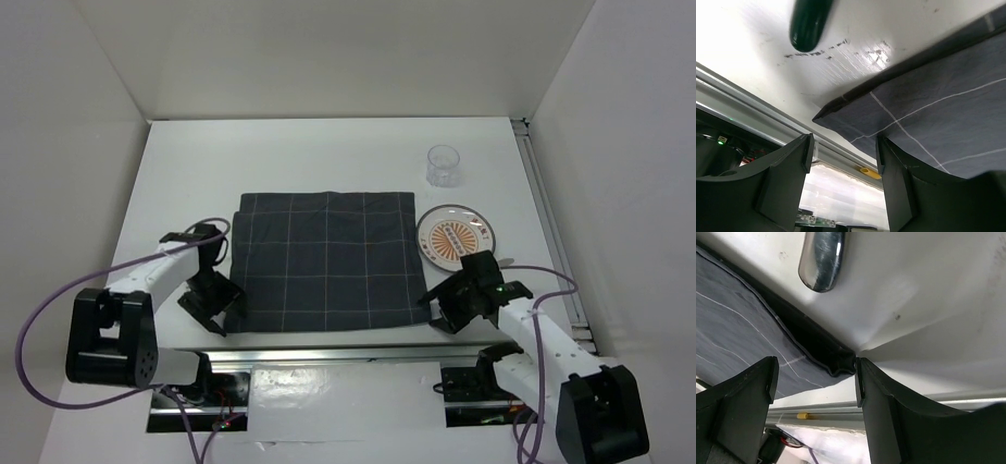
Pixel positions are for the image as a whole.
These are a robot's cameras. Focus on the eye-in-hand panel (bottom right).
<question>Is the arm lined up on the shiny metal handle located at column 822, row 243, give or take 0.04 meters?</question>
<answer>No.</answer>
